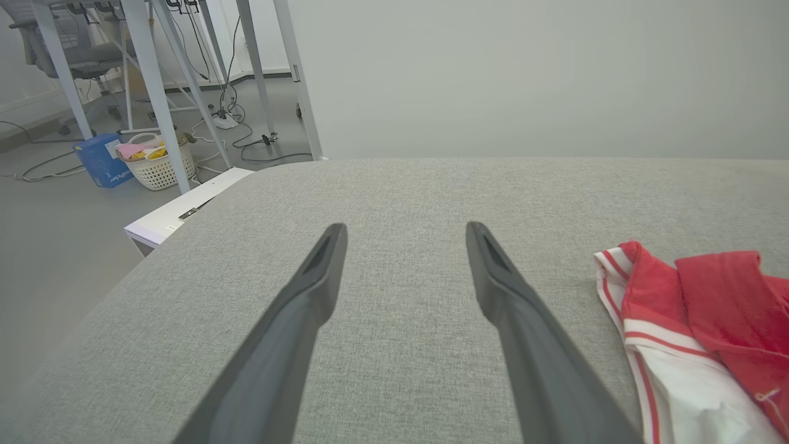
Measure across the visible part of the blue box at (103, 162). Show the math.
Actual span: about 22.8 cm
Edges: (94, 137), (113, 187)
Span in the image = sqrt((113 - 94)^2 + (187 - 137)^2) = 53 px
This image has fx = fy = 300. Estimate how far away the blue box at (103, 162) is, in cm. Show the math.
Distance = focal length * actual span / span in the image = 300 * 22.8 / 53 = 129.1 cm
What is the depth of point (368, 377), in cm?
18.9
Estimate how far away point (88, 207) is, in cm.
124.0
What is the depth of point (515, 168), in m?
0.391
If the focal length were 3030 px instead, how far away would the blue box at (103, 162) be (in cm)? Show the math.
Distance = focal length * actual span / span in the image = 3030 * 22.8 / 53 = 1303.5 cm
